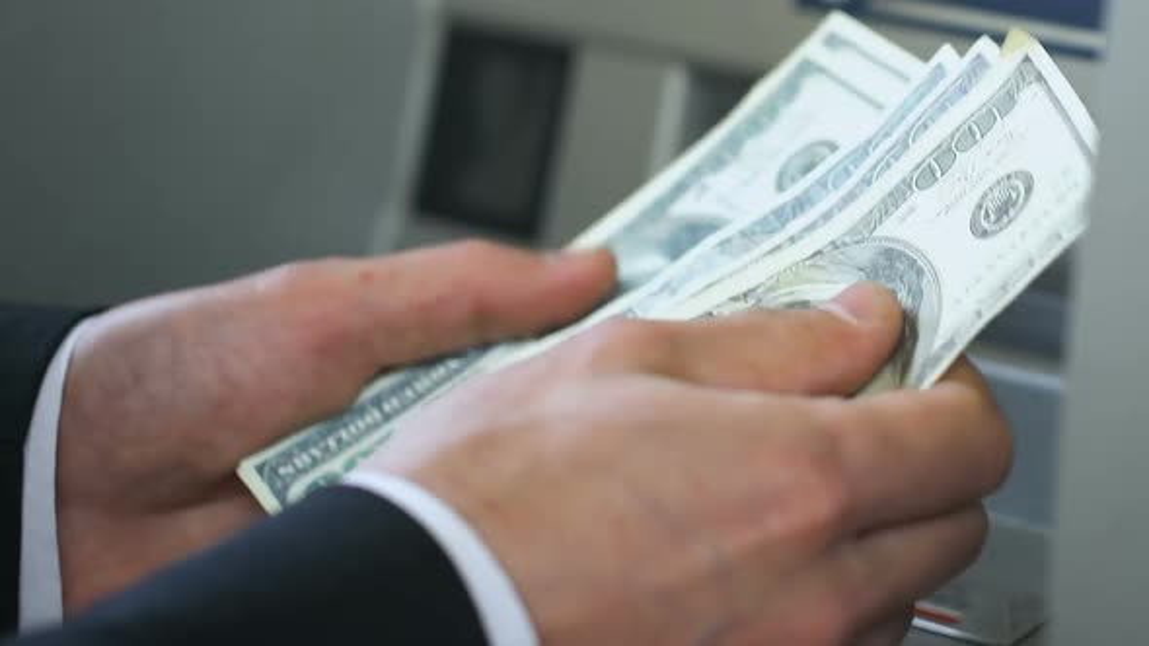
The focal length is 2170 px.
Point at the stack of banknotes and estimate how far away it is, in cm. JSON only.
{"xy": [813, 218], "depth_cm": 40.3}
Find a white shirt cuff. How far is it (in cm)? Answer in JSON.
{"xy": [43, 502], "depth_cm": 42.0}
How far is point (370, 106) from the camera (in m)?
0.587
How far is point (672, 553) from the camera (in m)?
0.320
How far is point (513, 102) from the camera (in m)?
0.588
